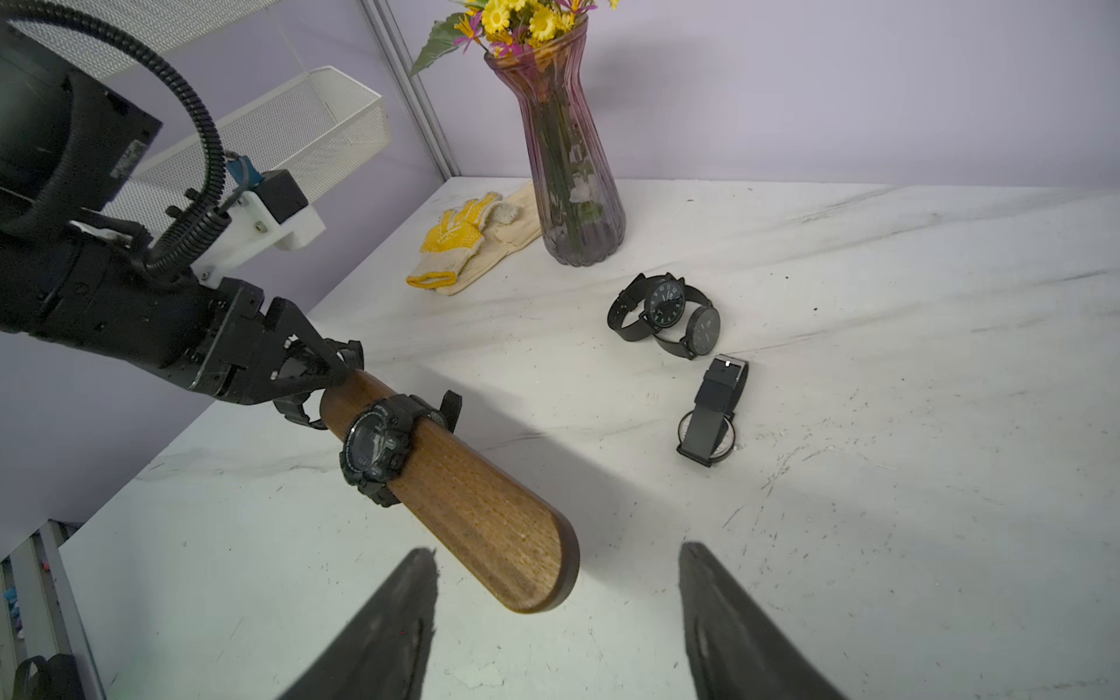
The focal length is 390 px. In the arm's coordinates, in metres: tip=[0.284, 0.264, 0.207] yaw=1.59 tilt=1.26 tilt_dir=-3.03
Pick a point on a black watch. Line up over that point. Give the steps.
Black watch: at (371, 447)
Where the gripper would land: (647, 681)
Offset right in the picture ≈ -0.152 m
Offset up in the picture ≈ 0.106 m
Picture right, in the arm's axes = (cos(yaw), sin(yaw)) = (cos(1.59), sin(1.59)) = (-0.019, 1.000)
Picture up, in the arm's axes = (-sin(yaw), cos(yaw)) = (-1.000, -0.019)
Move = offset right · picture right + offset up · picture up = -0.152 · (-0.019, 1.000) + 0.106 · (-1.000, -0.019) = (-0.103, -0.154) m
New position = tip + move = (0.284, 0.264) + (-0.103, -0.154) = (0.181, 0.110) m
Length of the move = √((-0.103)² + (-0.154)²) = 0.185 m
Lined up before the move (within 0.02 m)? 0.185 ≥ 0.02, so no
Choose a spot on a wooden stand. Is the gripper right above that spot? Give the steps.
Wooden stand: at (479, 503)
Where the gripper would land: (647, 681)
Offset right in the picture ≈ -0.075 m
Offset up in the picture ≈ 0.067 m
Picture right, in the arm's axes = (cos(yaw), sin(yaw)) = (cos(1.59), sin(1.59)) = (-0.019, 1.000)
Picture up, in the arm's axes = (-sin(yaw), cos(yaw)) = (-1.000, -0.019)
Move = offset right · picture right + offset up · picture up = -0.075 · (-0.019, 1.000) + 0.067 · (-1.000, -0.019) = (-0.066, -0.076) m
New position = tip + move = (0.284, 0.264) + (-0.066, -0.076) = (0.218, 0.188) m
Length of the move = √((-0.066)² + (-0.076)²) = 0.101 m
Lined up (within 0.02 m)? 0.101 ≥ 0.02, so no
